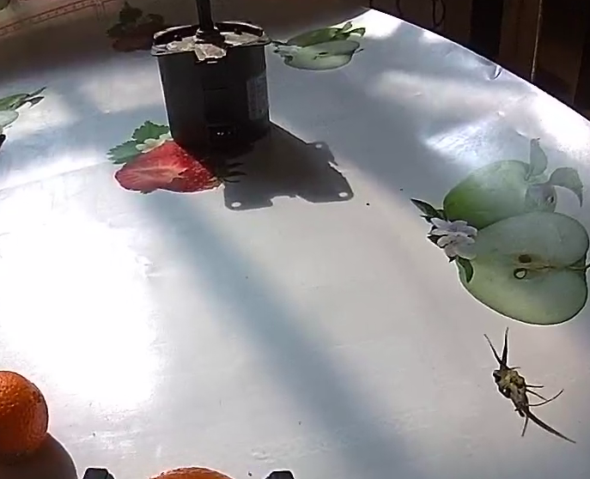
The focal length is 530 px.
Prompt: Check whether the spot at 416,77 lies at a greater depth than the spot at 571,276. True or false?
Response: true

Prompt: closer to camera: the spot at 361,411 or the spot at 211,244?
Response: the spot at 361,411

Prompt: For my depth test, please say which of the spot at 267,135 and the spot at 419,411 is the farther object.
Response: the spot at 267,135

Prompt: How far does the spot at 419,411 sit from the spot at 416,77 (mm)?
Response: 234mm

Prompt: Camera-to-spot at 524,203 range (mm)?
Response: 219mm

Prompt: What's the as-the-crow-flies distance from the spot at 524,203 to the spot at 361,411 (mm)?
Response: 127mm

